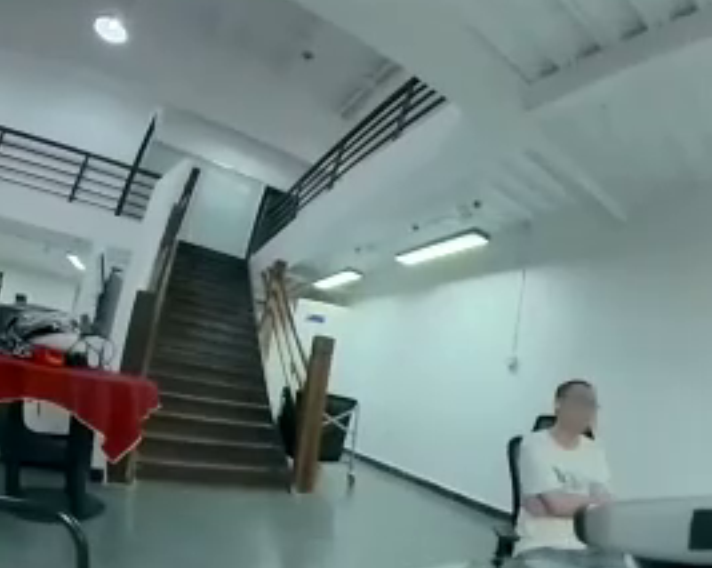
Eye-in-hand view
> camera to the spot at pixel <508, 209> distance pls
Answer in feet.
11.0
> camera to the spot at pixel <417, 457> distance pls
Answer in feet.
12.6
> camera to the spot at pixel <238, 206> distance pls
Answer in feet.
29.3
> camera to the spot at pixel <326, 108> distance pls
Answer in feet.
24.3
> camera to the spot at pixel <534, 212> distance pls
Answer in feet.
10.6
